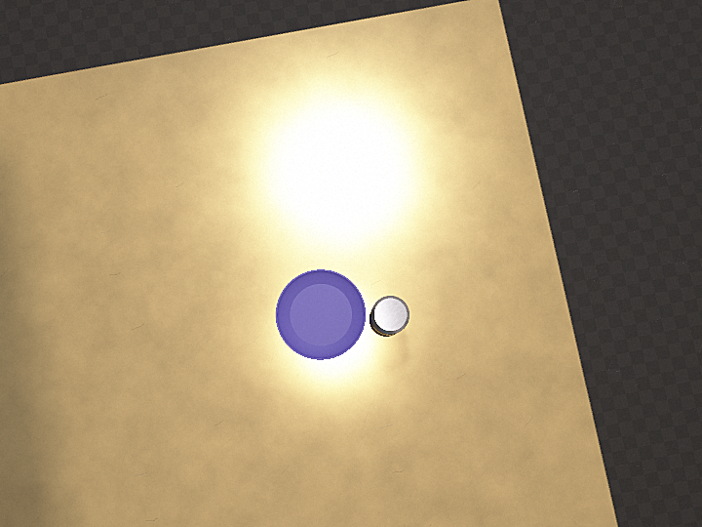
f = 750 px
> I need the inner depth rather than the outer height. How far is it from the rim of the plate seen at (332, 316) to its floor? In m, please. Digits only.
0.01
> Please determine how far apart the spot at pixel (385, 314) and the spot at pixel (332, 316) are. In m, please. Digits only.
0.15
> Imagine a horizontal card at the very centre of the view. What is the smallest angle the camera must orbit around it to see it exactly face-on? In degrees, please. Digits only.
7
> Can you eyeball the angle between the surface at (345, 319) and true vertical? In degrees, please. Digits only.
90
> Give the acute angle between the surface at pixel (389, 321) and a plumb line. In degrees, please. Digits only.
90
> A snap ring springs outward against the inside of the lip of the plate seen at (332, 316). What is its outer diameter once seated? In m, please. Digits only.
0.13
